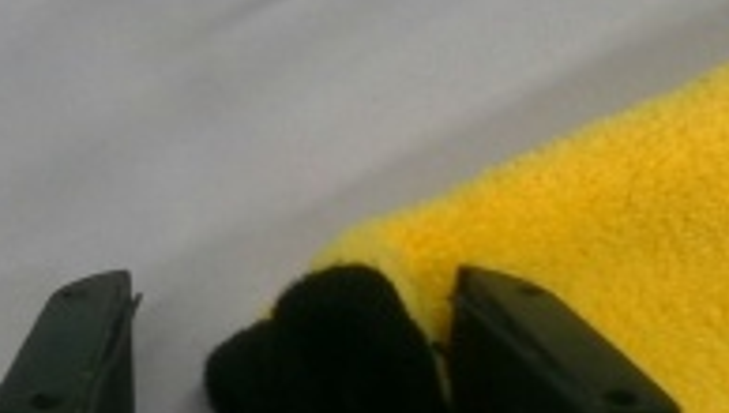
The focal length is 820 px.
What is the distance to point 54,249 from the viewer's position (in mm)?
114

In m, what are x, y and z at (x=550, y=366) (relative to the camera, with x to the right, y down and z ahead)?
(0.017, 0.015, 0.079)

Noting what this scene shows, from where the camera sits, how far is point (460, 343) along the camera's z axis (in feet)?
0.307

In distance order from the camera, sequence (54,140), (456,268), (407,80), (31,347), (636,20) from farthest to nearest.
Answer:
(636,20) → (407,80) → (54,140) → (456,268) → (31,347)

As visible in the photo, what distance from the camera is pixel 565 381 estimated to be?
0.250 feet

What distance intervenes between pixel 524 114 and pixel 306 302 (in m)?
0.076

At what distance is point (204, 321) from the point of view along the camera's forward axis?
4.60 inches

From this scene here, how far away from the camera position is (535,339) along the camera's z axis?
8.2 centimetres

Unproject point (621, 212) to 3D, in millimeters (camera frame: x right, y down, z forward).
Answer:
(31, 1, 109)

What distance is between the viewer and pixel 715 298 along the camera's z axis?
0.112 metres

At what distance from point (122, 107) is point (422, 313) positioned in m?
0.062

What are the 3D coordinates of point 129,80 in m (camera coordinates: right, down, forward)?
(-0.038, -0.021, 0.131)

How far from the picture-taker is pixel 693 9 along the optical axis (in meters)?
0.177

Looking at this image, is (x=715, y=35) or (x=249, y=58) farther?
(x=715, y=35)

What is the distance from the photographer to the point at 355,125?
141mm

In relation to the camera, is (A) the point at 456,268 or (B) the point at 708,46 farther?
(B) the point at 708,46

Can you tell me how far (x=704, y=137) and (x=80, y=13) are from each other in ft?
0.312

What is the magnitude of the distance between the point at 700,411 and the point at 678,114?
38mm

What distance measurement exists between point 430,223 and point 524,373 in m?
0.026

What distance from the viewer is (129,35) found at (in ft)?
0.444

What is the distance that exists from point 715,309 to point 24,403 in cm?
8.6

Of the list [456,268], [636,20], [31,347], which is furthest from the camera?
[636,20]

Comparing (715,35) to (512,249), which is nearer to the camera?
(512,249)
